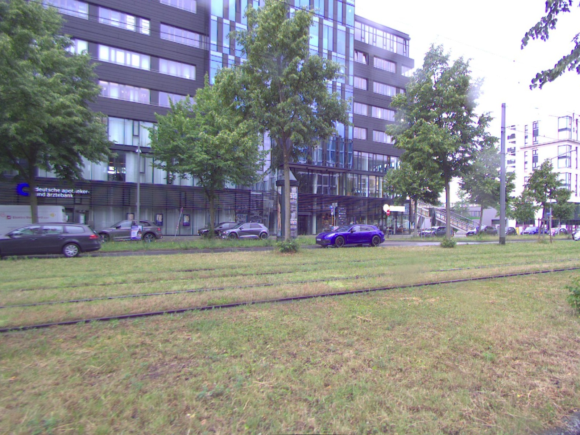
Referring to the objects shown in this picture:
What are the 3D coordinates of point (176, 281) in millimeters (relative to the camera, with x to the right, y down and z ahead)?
(-2406, 1327, 7805)

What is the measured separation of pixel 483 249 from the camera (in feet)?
54.9

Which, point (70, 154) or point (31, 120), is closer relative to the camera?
point (31, 120)

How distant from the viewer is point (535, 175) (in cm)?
2327

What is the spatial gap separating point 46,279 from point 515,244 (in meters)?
22.2

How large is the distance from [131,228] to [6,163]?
7.12 m

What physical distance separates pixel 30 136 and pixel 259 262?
1485 centimetres

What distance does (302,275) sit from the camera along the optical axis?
8.72 m

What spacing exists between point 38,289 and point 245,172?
19330 mm

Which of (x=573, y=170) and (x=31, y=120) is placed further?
(x=573, y=170)

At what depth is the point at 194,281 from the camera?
7.92 m

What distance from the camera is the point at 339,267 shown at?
397 inches

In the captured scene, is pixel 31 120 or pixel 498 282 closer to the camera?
pixel 498 282

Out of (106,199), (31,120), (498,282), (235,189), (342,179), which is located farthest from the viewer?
(342,179)

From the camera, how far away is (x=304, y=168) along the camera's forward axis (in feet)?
153

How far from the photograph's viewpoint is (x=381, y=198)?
4964 centimetres

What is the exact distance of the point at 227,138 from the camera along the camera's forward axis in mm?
13278

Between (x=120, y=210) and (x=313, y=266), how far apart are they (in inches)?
1175

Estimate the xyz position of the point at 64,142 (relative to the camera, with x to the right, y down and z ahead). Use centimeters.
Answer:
(-1232, -396, 2053)

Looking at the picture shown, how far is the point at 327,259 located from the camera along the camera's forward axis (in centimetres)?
1236

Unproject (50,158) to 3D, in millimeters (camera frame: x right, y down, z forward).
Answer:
(-12587, -2969, 19797)

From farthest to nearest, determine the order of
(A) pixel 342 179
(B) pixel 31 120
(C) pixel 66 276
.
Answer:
(A) pixel 342 179 → (B) pixel 31 120 → (C) pixel 66 276

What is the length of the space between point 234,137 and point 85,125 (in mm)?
11604
